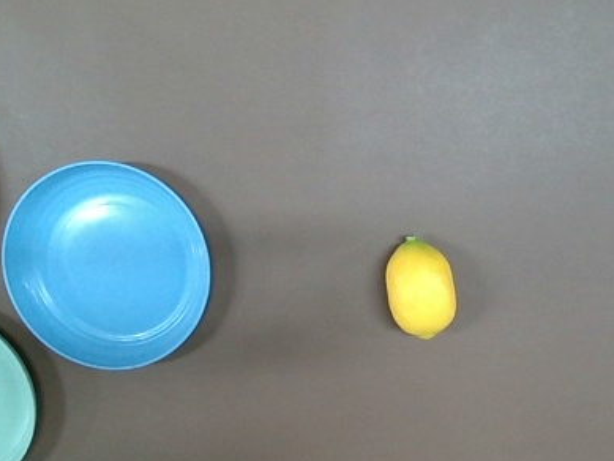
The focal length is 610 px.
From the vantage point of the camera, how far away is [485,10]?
0.541 metres

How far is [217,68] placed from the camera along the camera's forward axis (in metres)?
0.582

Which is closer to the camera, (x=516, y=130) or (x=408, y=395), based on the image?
(x=516, y=130)

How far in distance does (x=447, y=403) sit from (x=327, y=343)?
0.134m

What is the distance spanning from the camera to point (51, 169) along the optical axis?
616 millimetres

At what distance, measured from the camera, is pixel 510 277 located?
0.564 meters

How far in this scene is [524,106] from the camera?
0.545m

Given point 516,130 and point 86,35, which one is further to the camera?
point 86,35

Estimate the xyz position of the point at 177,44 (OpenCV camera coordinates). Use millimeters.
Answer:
(-116, -168, 585)

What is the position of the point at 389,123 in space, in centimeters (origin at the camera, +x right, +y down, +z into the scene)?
(7.6, -9.7, 56.5)

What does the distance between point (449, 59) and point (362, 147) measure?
110 mm

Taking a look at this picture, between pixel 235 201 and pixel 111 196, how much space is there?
117 millimetres

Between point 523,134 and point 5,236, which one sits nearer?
point 523,134

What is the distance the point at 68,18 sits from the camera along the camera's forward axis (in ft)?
1.957

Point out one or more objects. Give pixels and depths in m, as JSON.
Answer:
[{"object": "lemon", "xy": [420, 289], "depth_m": 0.517}, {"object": "blue plate", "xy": [106, 262], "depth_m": 0.608}]

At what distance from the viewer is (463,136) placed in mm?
556

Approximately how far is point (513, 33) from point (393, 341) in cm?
30.3

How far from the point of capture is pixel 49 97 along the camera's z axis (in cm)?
60.8
